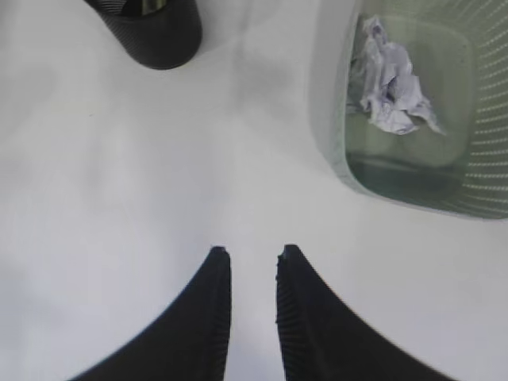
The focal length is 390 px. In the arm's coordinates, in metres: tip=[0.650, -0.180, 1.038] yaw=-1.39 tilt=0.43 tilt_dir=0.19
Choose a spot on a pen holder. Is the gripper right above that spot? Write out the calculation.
Pen holder: pixel (159, 36)
Where the gripper would land: (248, 203)
Gap right in the image ≈ -0.068 m
Gap up in the image ≈ 0.135 m
Image right, in the arm's axes = (cos(yaw), sin(yaw)) = (cos(-1.39), sin(-1.39)) = (0.180, -0.984)
Image up, in the arm's axes = (-sin(yaw), cos(yaw)) = (0.984, 0.180)
Move = gap right × image right + gap up × image up = -0.068 × (0.180, -0.984) + 0.135 × (0.984, 0.180) = (0.121, 0.091) m
Goal = tip + move = (0.650, -0.180) + (0.121, 0.091) = (0.771, -0.089) m
Length of the move = √(0.121² + 0.091²) = 0.151 m
Lined up (within 0.02 m)? 0.151 ≥ 0.02, so no
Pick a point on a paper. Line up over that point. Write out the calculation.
Paper: pixel (393, 79)
Where the gripper would land: (248, 203)
Gap right in the image ≈ 0.120 m
Gap up in the image ≈ 0.103 m
Image right, in the arm's axes = (cos(yaw), sin(yaw)) = (cos(-1.39), sin(-1.39)) = (0.180, -0.984)
Image up, in the arm's axes = (-sin(yaw), cos(yaw)) = (0.984, 0.180)
Move = gap right × image right + gap up × image up = 0.120 × (0.180, -0.984) + 0.103 × (0.984, 0.180) = (0.123, -0.100) m
Goal = tip + move = (0.650, -0.180) + (0.123, -0.100) = (0.773, -0.280) m
Length of the move = √(0.123² + (-0.100)²) = 0.159 m
Lined up before moving (within 0.02 m)? 0.159 ≥ 0.02, so no
